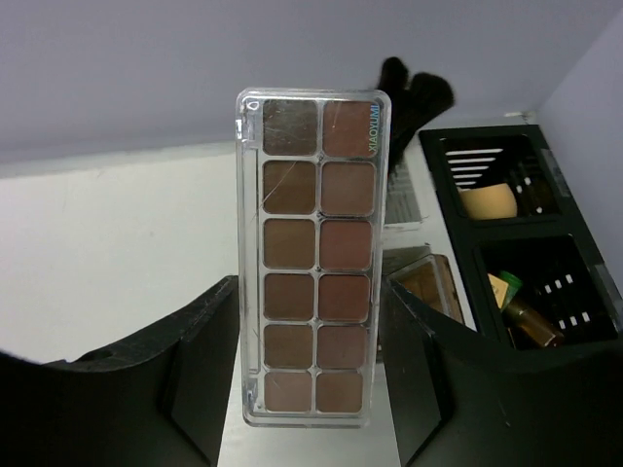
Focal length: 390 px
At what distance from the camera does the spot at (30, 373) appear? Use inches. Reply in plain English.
Roughly 1.7 inches from the viewpoint.
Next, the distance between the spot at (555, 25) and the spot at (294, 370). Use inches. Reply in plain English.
roughly 18.1 inches
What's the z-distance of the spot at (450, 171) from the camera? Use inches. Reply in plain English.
The spot at (450, 171) sits about 11.5 inches away.
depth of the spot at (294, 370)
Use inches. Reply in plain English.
Approximately 5.3 inches.
